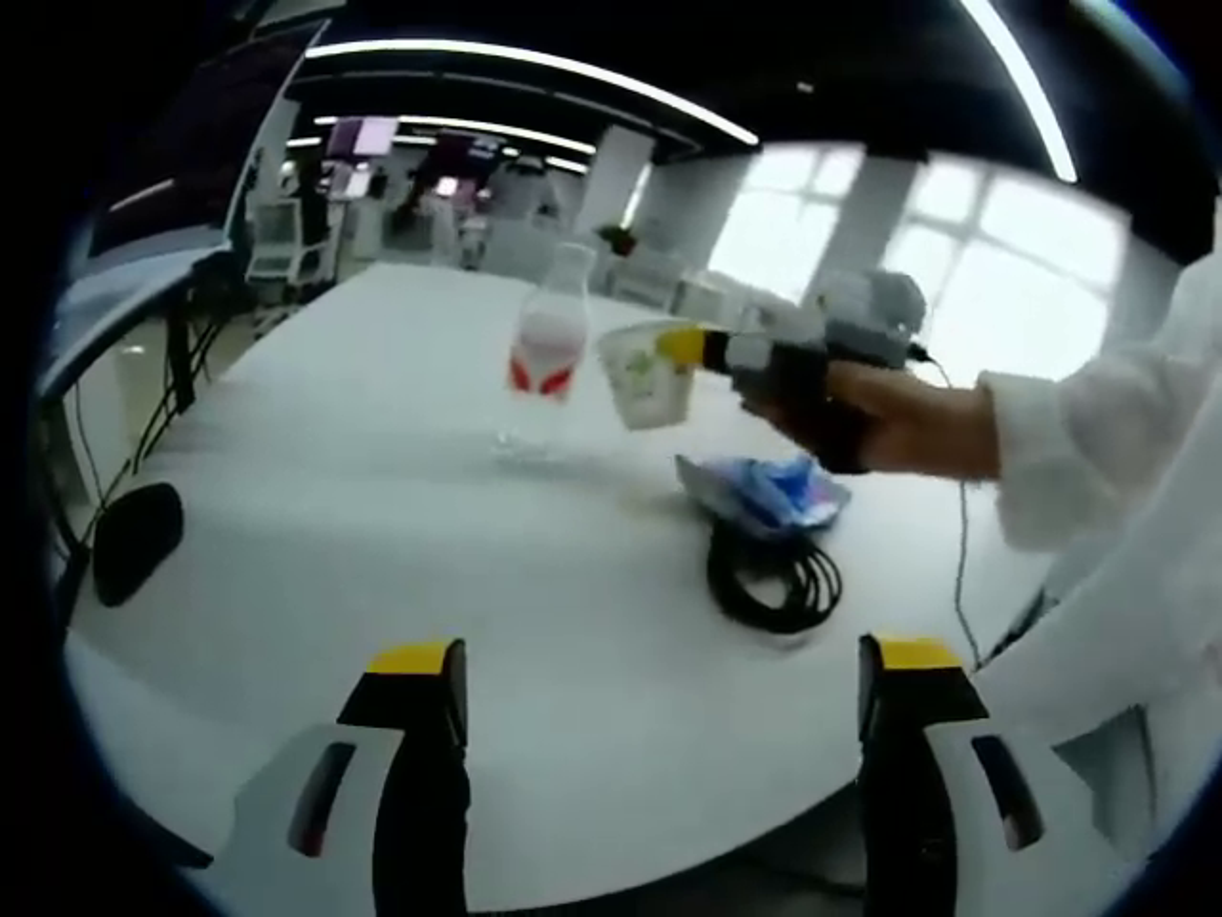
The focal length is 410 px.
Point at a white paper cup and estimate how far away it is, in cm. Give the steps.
Position in the image: (652, 386)
Endpoints: (640, 326), (659, 427)
Apparent size = sqrt((659 - 640)**2 + (427 - 326)**2) = 103 px
Real size ~ 8.6 cm
Depth = focal length * real size / apparent size = 410 * 8.6 / 103 = 34.2 cm
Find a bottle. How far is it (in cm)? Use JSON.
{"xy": [554, 319], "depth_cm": 26.8}
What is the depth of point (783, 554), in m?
0.33
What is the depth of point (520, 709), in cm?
16.3
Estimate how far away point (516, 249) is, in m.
1.23
